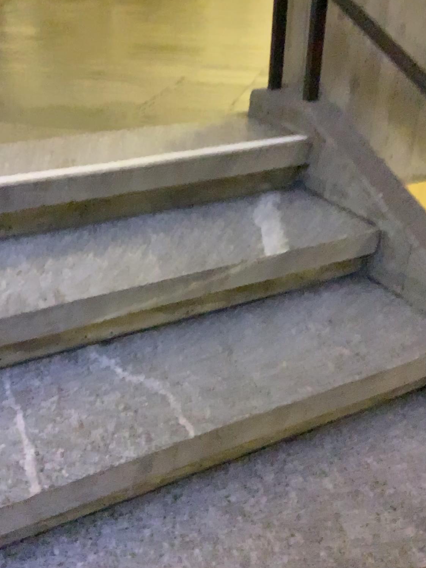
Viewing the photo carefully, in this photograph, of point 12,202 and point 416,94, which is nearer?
point 12,202

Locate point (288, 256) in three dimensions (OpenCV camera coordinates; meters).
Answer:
(0.18, -0.07, 1.50)

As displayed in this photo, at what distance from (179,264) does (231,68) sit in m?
1.71

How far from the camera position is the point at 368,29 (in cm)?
179

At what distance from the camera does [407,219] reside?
1535 millimetres

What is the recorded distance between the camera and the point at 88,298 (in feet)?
4.20

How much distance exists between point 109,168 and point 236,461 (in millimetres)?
780

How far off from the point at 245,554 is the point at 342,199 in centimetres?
100

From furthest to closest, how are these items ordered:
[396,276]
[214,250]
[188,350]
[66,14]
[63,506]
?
[66,14]
[396,276]
[214,250]
[188,350]
[63,506]

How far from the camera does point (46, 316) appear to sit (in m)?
1.24

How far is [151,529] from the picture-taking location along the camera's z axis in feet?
3.70

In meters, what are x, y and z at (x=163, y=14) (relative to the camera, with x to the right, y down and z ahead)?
(-0.38, -2.08, 4.64)

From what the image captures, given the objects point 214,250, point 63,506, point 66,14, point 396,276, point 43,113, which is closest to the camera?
point 63,506

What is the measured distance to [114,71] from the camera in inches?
108

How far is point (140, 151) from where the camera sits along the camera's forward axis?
1.64m

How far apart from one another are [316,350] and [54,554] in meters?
0.68

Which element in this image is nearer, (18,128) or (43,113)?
(18,128)

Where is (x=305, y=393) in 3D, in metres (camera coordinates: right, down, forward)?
(0.19, 0.22, 1.26)

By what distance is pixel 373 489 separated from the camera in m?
1.23

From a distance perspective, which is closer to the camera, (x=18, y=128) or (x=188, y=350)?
(x=188, y=350)

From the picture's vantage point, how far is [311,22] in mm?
2002

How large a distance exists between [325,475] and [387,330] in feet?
1.28

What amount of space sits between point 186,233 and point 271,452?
0.58 meters
